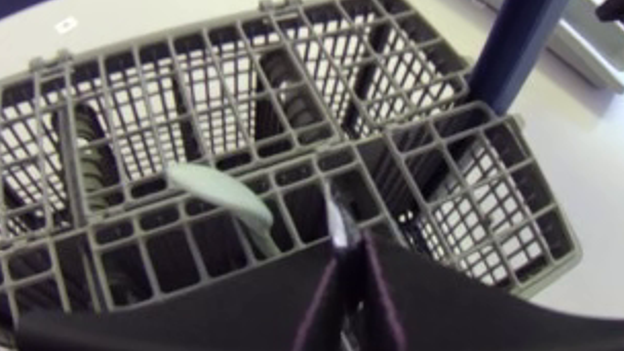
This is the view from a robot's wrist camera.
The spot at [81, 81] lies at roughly 6.5 inches from the camera.
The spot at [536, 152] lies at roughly 12.6 inches from the camera.
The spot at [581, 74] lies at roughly 14.6 inches from the camera.
